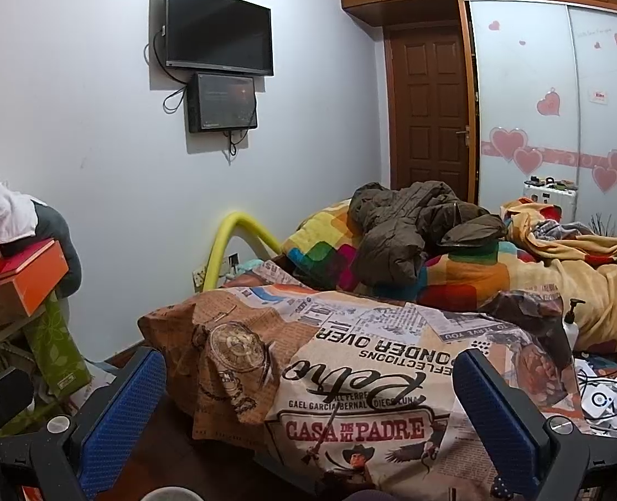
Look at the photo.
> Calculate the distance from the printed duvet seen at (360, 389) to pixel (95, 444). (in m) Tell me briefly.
Roughly 0.56 metres.
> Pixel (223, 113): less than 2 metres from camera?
Yes.
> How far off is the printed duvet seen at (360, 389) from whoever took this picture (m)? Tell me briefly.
Approximately 0.57 metres.
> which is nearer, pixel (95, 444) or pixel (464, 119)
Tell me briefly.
Pixel (95, 444), by the look of it.
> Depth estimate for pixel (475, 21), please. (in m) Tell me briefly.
Close to 1.86 metres.
